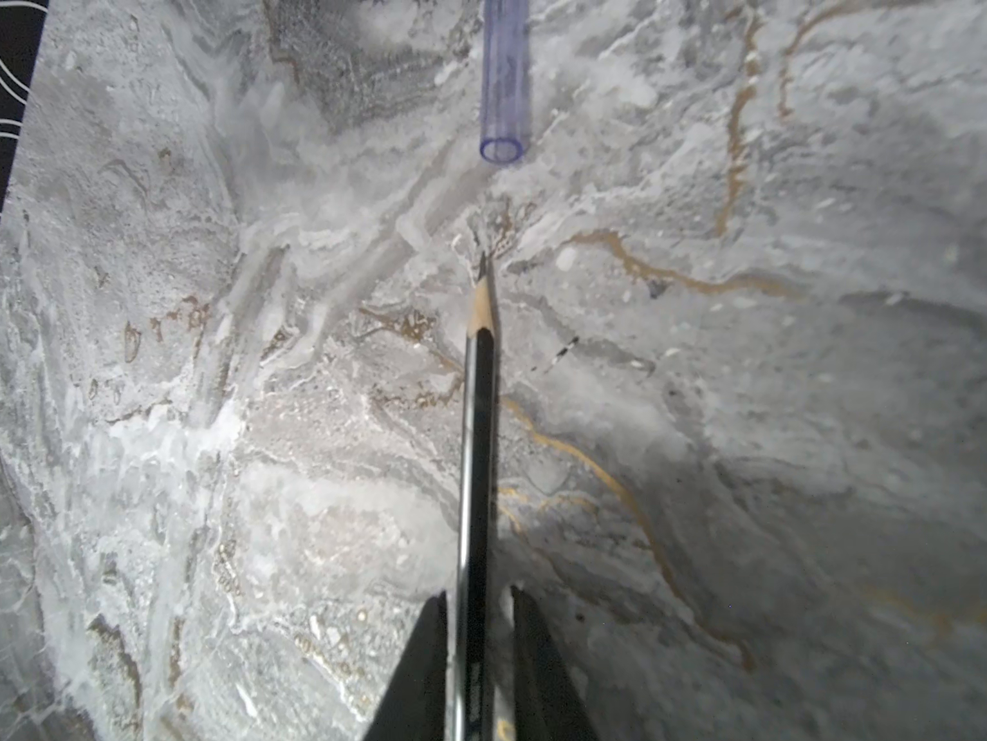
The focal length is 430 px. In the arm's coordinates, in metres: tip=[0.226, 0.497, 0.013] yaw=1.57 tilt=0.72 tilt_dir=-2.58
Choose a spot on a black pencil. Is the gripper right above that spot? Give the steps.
Black pencil: at (478, 434)
Spot straight below the gripper: (489, 624)
Gap right in the picture ≈ -0.003 m
Gap up in the picture ≈ 0.039 m
Picture right, in the arm's axes = (cos(yaw), sin(yaw)) = (cos(1.57), sin(1.57)) = (0.001, 1.000)
Picture up, in the arm's axes = (-sin(yaw), cos(yaw)) = (-1.000, 0.001)
Move = gap right * picture right + gap up * picture up = -0.003 * (0.001, 1.000) + 0.039 * (-1.000, 0.001) = (-0.039, -0.003) m
Target = tip + move = (0.226, 0.497) + (-0.039, -0.003) = (0.187, 0.494) m
Distance to move = sqrt((-0.039)^2 + (-0.003)^2) = 0.039 m
Lined up (within 0.02 m)? 0.039 >= 0.02, so no
